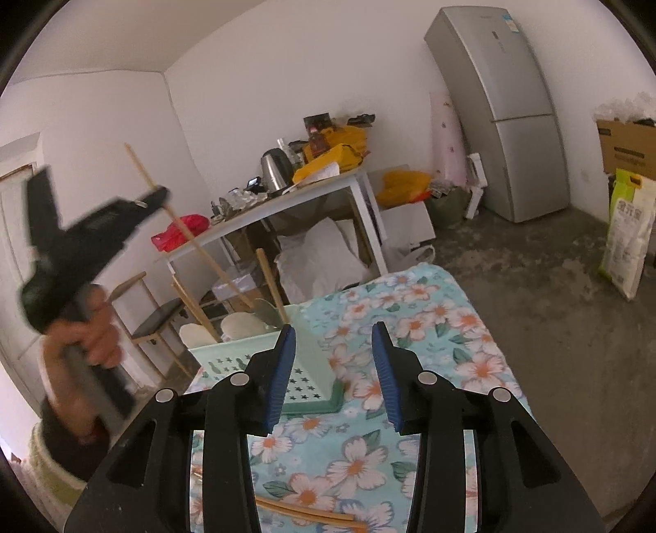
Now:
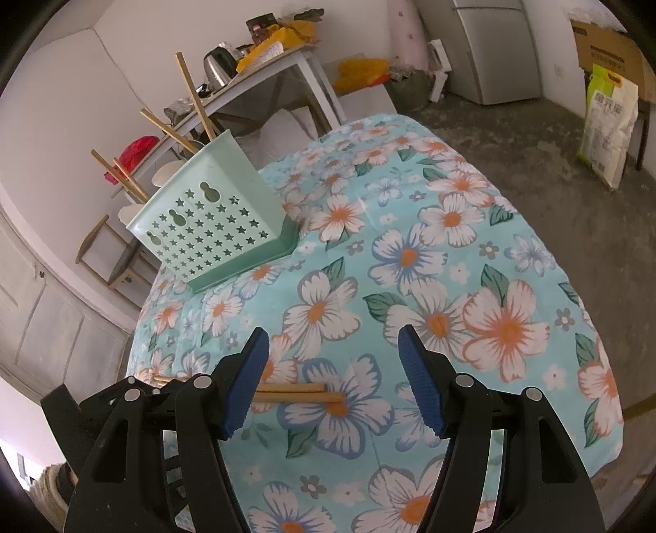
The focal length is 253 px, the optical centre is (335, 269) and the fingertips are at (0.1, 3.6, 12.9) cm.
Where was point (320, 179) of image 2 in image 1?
[366, 342]
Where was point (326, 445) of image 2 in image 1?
out of view
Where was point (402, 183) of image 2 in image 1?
[435, 362]
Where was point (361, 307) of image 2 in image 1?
[388, 470]
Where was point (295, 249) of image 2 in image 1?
[341, 409]
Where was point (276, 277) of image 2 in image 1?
[325, 433]
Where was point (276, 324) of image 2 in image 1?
[321, 469]
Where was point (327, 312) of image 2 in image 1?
[363, 470]
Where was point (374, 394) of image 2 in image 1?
[387, 524]
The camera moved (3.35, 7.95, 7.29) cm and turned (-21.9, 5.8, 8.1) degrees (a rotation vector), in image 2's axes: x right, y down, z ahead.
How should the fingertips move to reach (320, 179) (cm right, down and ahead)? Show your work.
Same point in image 1: (366, 342)
Lens distortion: too large to triangulate
Estimated depth: about 32.9 cm
Right of the camera: about -2.0 cm
Down from the camera: about -12.3 cm
Offset = (right, down, depth) - fingertips = (-2.0, -12.3, 32.9) - (0.1, 3.6, 12.9) = (-2.1, -15.9, 20.0) cm
If I closed now, would that point be between the fingertips? no
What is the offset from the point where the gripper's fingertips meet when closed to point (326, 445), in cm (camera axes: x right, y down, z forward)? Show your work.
Same point in image 1: out of view, so can't triangulate
Estimated depth: about 12.8 cm
Right of the camera: about -0.5 cm
Down from the camera: about 10.8 cm
Offset = (right, down, depth) - fingertips = (-0.5, 10.8, 12.8) - (0.1, 3.6, 12.9) = (-0.6, 7.2, -0.1) cm
If I closed now, would that point be between the fingertips? no
